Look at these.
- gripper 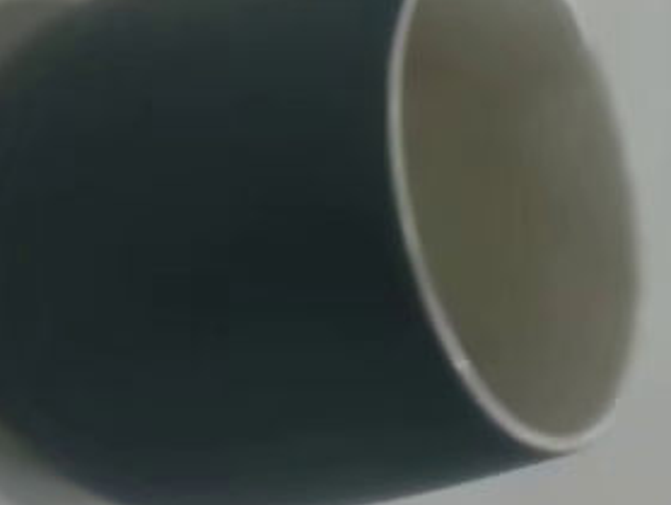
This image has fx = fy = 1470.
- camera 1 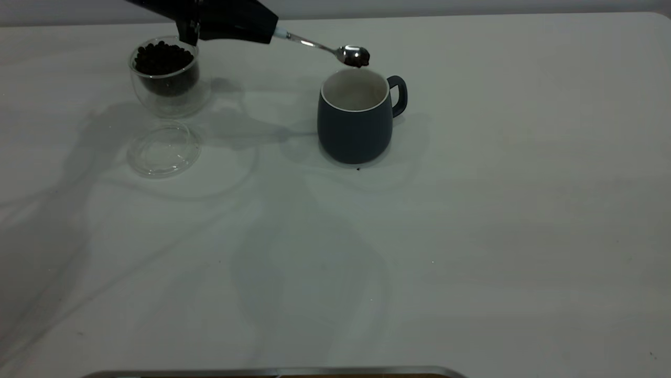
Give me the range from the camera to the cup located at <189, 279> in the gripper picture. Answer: Looks like 20.3 centimeters.
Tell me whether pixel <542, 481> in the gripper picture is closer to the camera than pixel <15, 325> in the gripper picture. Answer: No
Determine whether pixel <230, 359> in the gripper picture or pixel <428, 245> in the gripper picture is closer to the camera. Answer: Pixel <230, 359> in the gripper picture is nearer the lens.
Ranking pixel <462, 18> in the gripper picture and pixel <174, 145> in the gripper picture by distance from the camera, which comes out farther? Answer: Pixel <462, 18> in the gripper picture, by depth.
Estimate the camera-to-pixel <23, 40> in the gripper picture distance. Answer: Maybe 25.7 centimeters.
